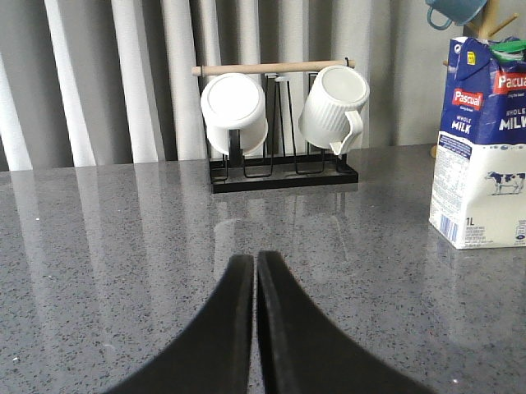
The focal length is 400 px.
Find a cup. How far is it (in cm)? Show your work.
Location: (331, 123)
Edge pixels: (320, 147), (354, 70)
Apparent span = sqrt((354 - 320)^2 + (147 - 70)^2) = 84 px
Real span: about 11.7 cm
Distance from the camera = focal length * real span / apparent span = 400 * 11.7 / 84 = 55.7 cm
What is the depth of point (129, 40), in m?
0.68
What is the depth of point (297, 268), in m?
0.39
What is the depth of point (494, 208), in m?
0.39
